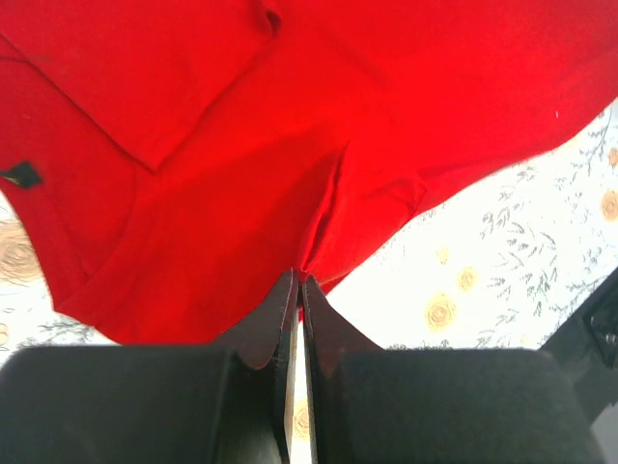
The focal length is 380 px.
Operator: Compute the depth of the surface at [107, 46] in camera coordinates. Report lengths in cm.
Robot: 24.3 centimetres
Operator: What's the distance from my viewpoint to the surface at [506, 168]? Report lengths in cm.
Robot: 36.9 centimetres
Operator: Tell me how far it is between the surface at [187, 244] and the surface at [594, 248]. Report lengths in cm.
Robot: 43.1 centimetres
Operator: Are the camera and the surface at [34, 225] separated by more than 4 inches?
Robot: yes
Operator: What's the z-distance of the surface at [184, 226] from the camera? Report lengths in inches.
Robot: 10.3 inches
